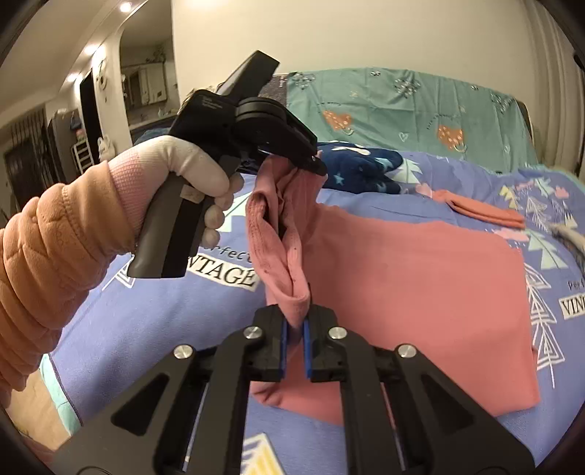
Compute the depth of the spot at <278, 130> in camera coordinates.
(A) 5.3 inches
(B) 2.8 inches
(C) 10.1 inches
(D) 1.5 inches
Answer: A
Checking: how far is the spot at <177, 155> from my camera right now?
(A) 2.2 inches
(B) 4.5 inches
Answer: B
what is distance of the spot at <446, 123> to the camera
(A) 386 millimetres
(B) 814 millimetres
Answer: B
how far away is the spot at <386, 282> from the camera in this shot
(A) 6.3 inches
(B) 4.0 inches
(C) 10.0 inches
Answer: C
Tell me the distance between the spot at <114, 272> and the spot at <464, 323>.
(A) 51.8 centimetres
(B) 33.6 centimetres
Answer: A
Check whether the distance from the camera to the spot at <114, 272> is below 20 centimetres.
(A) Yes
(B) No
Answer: B
